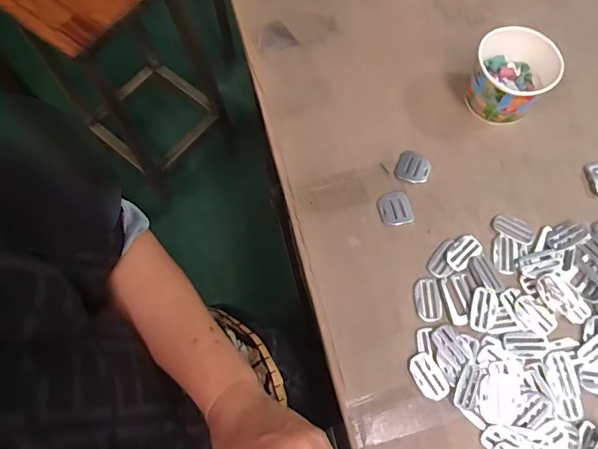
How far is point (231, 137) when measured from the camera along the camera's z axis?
57.55 inches

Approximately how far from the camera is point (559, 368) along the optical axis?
0.478 metres

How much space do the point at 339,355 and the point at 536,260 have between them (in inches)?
9.52

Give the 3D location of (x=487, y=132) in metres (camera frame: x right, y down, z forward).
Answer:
(0.237, -0.116, 0.591)

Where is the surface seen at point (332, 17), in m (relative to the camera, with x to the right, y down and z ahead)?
(0.047, -0.291, 0.660)

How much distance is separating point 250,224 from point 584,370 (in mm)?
1013

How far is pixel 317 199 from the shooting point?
555mm

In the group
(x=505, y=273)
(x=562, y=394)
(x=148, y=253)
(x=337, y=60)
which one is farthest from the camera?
(x=337, y=60)

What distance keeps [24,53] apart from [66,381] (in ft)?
3.991

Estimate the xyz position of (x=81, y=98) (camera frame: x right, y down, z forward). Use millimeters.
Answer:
(-631, -366, 1359)

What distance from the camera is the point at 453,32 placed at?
63.7 cm

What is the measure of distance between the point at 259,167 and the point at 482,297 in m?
1.003

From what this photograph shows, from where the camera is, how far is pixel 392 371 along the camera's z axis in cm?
47.8

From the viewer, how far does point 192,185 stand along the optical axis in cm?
148.1

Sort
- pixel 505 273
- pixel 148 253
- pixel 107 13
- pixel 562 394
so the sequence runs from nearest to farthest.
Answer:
pixel 148 253
pixel 562 394
pixel 505 273
pixel 107 13

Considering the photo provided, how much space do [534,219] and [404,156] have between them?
166mm

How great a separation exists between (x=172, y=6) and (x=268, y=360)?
1.565m

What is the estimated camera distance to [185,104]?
149.7 centimetres

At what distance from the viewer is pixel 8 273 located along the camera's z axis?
0.222 metres

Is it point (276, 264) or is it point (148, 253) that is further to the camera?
point (276, 264)

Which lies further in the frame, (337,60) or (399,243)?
(337,60)

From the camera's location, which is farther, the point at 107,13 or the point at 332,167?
the point at 107,13

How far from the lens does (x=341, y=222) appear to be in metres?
0.546
